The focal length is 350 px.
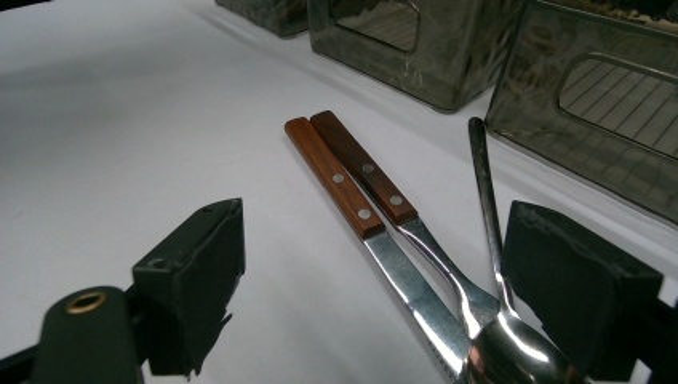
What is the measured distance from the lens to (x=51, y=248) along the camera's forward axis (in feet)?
0.557

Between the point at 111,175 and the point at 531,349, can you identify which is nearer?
the point at 531,349

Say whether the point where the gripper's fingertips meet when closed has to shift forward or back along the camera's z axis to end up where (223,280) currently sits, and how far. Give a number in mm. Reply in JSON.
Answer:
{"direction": "back", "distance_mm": 35}

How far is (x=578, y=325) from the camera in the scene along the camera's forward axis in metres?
0.072

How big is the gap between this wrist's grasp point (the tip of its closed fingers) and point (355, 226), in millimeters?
51

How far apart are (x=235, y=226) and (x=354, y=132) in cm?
15.0

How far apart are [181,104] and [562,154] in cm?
25.1

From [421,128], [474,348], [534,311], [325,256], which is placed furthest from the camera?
[421,128]

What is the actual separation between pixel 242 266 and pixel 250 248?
0.077 m

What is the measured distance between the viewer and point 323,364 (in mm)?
127

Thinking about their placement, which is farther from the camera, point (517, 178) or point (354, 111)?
point (354, 111)

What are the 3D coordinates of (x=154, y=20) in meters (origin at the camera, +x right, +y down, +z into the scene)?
(-0.201, -0.188, 0.377)

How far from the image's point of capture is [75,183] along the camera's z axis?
0.662ft

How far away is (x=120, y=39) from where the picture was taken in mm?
344

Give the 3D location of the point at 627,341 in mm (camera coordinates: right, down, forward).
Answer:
(55, 28, 65)

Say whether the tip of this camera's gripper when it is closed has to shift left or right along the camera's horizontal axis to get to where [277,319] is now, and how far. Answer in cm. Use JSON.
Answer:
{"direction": "left", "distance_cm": 3.4}

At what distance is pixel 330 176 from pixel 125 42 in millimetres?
294

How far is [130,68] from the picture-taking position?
300mm

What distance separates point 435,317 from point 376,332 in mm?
24

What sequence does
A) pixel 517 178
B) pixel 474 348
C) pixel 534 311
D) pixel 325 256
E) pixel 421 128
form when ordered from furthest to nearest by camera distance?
pixel 421 128
pixel 517 178
pixel 325 256
pixel 474 348
pixel 534 311

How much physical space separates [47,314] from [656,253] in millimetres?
214

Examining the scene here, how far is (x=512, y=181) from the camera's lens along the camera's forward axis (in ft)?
0.618

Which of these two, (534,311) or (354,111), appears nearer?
(534,311)

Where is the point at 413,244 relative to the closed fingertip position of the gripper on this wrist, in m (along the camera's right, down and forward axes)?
(0.026, 0.017, 0.048)

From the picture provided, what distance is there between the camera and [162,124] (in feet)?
0.786

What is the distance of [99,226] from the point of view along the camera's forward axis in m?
0.178

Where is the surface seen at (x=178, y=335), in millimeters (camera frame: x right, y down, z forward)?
(-29, 26, 62)
